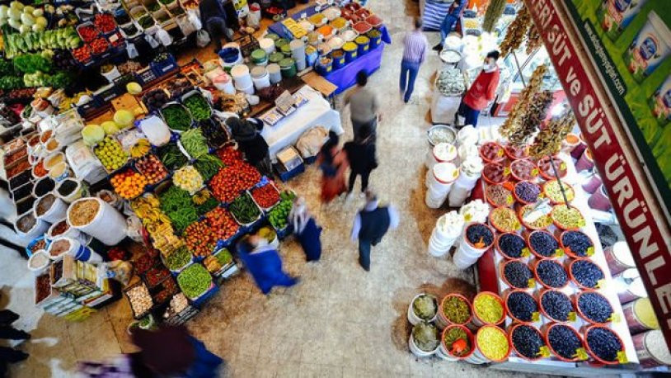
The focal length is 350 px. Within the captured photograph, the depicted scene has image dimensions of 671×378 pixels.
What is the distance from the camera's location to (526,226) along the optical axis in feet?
16.8

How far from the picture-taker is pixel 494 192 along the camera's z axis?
5520 mm

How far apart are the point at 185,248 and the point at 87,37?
5452mm

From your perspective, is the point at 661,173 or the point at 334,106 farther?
the point at 334,106

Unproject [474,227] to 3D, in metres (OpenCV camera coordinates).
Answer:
(2.08, 0.57, 5.26)

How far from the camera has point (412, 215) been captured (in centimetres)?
642

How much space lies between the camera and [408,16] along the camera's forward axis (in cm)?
1006

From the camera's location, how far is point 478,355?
4578 mm

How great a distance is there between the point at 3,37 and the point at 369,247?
31.1 feet

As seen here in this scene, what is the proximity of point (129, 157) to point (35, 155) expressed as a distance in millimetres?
1944

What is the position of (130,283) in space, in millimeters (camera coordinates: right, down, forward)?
(-3243, 1494, 5555)

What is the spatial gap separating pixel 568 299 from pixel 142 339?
512cm

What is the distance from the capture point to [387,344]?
5.20m

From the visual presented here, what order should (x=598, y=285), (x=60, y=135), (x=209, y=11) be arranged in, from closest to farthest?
1. (x=598, y=285)
2. (x=60, y=135)
3. (x=209, y=11)

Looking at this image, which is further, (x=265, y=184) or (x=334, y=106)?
(x=334, y=106)

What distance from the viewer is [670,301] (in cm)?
198

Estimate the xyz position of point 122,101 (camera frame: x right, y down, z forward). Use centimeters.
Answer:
(-389, -159, 641)

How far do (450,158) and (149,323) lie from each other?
532 cm

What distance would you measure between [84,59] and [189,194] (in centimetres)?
412

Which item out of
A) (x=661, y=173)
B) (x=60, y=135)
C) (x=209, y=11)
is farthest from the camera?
(x=209, y=11)

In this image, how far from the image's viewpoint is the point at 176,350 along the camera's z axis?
149 inches

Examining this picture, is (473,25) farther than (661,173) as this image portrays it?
Yes

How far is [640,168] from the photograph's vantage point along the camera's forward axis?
225 centimetres
